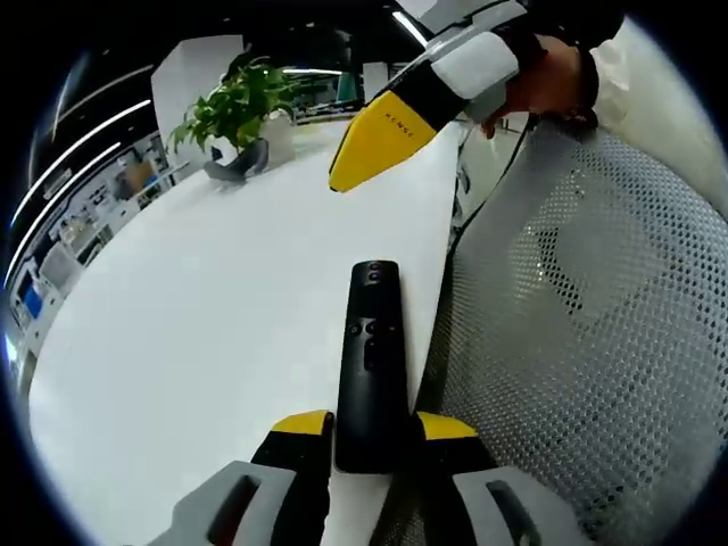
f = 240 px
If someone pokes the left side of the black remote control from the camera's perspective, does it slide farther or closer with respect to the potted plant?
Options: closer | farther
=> farther
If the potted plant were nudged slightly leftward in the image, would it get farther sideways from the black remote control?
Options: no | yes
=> yes
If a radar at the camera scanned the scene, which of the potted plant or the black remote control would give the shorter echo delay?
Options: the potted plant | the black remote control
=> the black remote control
